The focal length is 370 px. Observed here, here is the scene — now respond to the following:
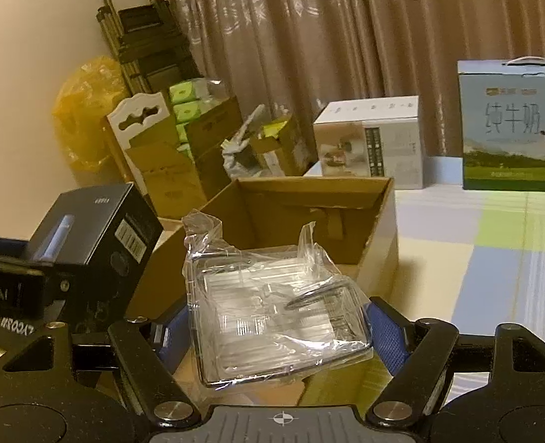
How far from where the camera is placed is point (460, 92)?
492mm

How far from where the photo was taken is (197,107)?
1.438 metres

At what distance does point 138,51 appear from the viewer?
163.8 centimetres

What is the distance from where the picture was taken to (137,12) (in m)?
1.635

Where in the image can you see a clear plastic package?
(279,313)

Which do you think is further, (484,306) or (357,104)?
(357,104)

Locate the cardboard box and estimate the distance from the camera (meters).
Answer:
[379, 228], 0.334 meters

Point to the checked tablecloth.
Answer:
[534, 268]

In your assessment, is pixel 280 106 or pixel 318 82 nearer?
pixel 318 82

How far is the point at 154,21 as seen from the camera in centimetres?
172.6

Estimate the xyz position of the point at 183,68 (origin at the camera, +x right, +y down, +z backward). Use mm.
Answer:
(-494, -838, -1893)

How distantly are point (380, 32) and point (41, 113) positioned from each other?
4.802 feet

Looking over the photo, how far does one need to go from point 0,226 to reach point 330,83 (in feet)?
5.191

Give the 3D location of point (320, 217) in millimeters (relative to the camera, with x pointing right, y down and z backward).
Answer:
(60, -5, -467)

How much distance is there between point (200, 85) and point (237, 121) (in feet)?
0.742

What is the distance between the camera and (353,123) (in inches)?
23.38

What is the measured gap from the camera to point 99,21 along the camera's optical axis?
4.893ft

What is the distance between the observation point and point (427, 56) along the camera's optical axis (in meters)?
1.307

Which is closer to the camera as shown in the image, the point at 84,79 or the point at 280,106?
the point at 84,79

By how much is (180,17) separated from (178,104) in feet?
2.458
